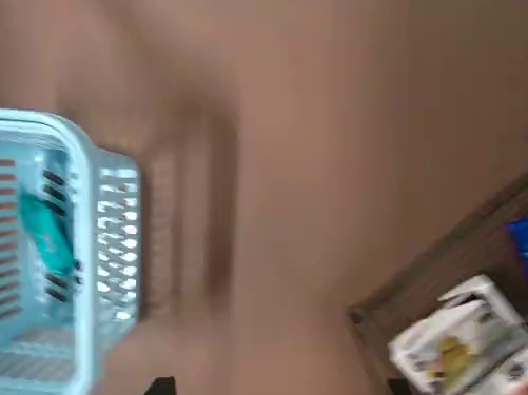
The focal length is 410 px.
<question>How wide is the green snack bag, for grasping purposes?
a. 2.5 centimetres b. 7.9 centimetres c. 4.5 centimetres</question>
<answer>c. 4.5 centimetres</answer>
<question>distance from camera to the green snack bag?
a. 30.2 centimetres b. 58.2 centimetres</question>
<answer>b. 58.2 centimetres</answer>
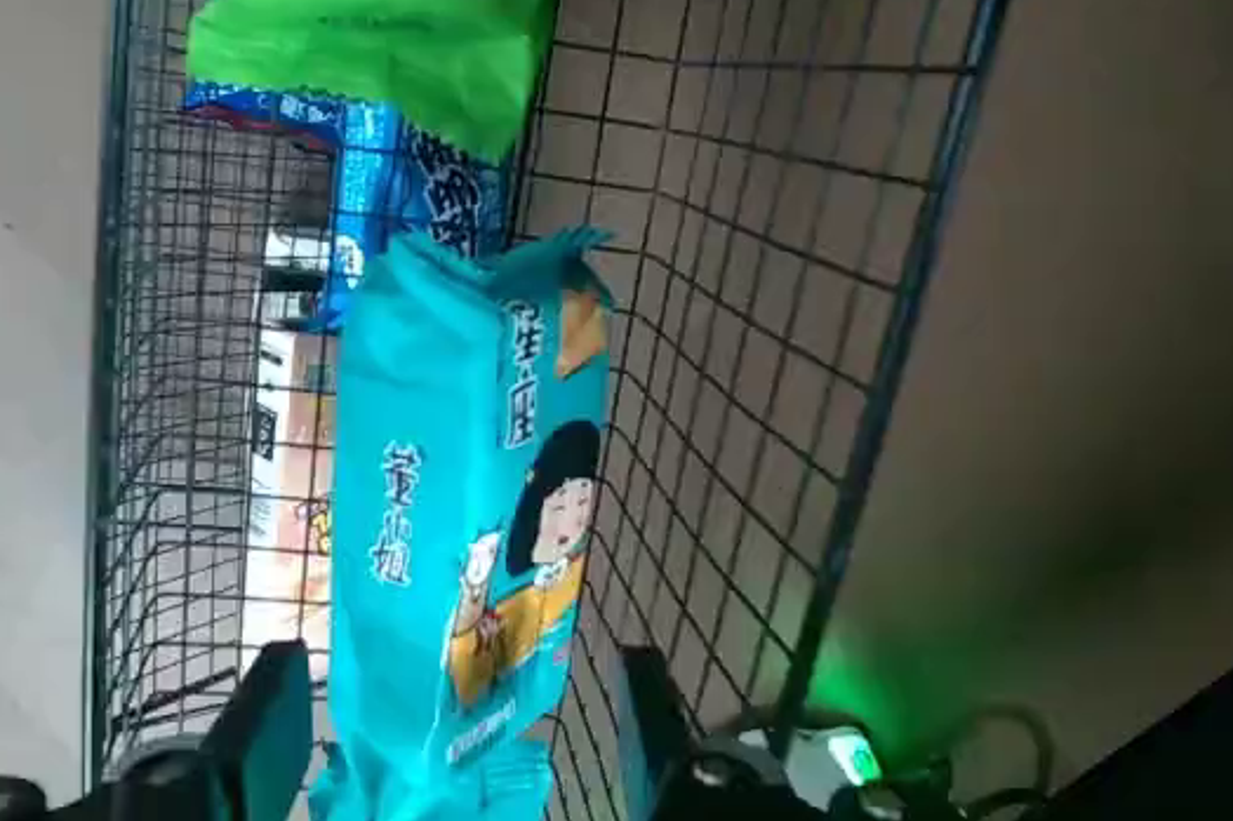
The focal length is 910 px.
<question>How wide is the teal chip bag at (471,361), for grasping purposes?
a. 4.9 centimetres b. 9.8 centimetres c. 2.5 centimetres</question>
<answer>a. 4.9 centimetres</answer>
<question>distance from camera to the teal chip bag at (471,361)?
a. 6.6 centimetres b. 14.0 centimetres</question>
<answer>b. 14.0 centimetres</answer>
